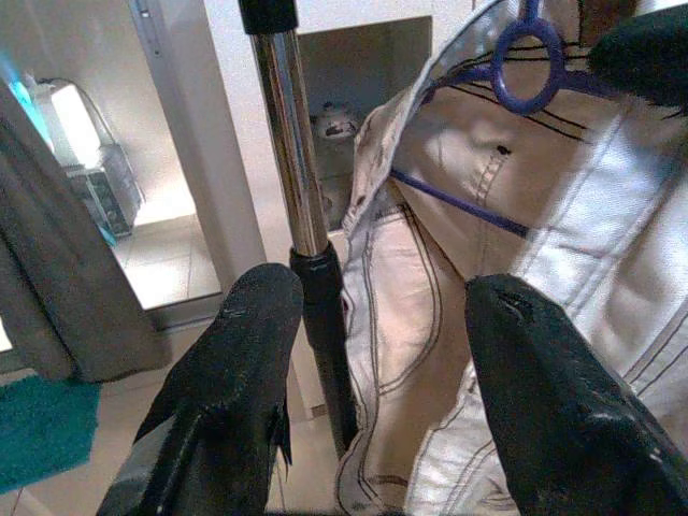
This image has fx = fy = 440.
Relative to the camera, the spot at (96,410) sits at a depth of 43in.
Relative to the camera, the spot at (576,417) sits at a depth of 2in.
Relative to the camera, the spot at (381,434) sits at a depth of 14in.
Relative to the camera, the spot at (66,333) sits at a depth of 40in.
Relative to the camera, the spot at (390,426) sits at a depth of 14in.
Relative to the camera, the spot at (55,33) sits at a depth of 35in.
